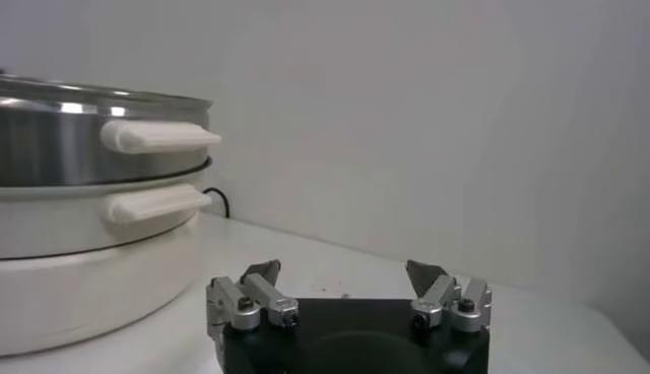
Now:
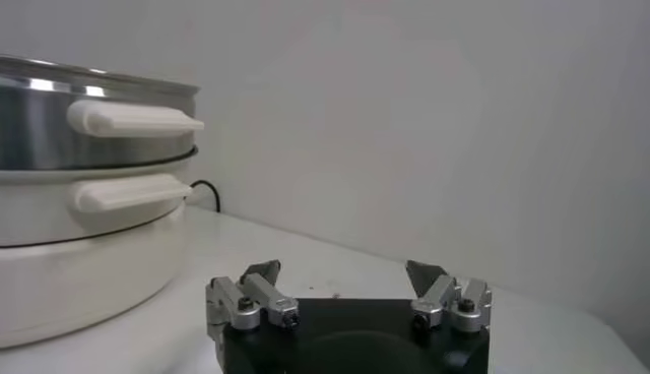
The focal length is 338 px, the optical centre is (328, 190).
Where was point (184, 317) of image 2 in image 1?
[204, 320]
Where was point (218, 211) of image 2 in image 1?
[228, 217]
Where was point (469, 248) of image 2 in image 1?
[473, 248]
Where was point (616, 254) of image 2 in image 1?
[616, 252]
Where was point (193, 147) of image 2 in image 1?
[207, 158]
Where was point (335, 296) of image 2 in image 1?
[344, 296]
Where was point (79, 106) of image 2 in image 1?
[111, 126]
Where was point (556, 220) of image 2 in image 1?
[557, 219]
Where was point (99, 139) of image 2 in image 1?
[126, 155]
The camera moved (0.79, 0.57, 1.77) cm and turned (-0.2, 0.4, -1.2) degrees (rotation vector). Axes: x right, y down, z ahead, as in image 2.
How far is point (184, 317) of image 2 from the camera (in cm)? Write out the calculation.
Same point in image 1: (204, 320)
Lens distortion: small
Corrected for the turn = (204, 320) rotated by (0.2, -0.4, 1.2) degrees = (199, 316)
Shift in x = 199 - 184 = 15 px
Pixels from centre = 199 - 328 = -129 px
Depth = (focal length * move right - pixels from centre * move ahead) / shift = (338 * 0.79 - (-129) * 1.77) / 15 = (267.02 - (-228.33)) / 15 = 495.35 / 15 = 33.0 cm
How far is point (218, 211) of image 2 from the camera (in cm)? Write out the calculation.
Same point in image 1: (228, 217)
Lens distortion: small
Corrected for the turn = (228, 217) rotated by (0.2, -0.4, 1.2) degrees = (225, 214)
Shift in x = 225 - 218 = 7 px, too small to triangulate
Depth ≈ 63.6 cm
